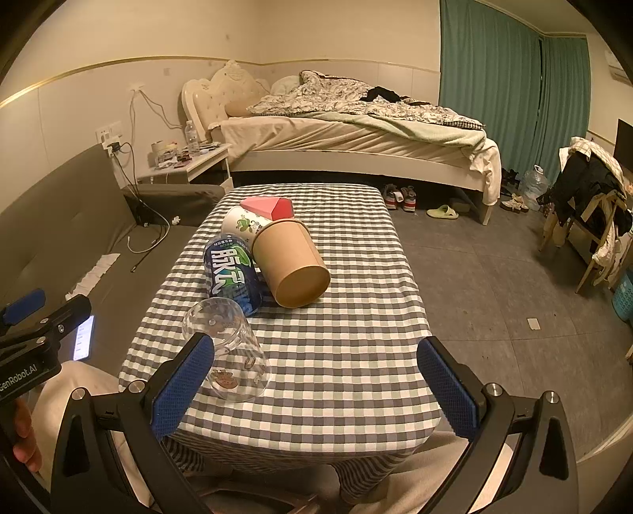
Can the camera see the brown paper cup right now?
yes

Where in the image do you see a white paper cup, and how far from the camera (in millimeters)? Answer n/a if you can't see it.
(241,225), 365mm

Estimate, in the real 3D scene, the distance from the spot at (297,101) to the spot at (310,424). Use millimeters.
1722

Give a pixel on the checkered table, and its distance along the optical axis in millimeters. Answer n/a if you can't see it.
(356,316), 301mm

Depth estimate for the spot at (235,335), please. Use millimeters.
182

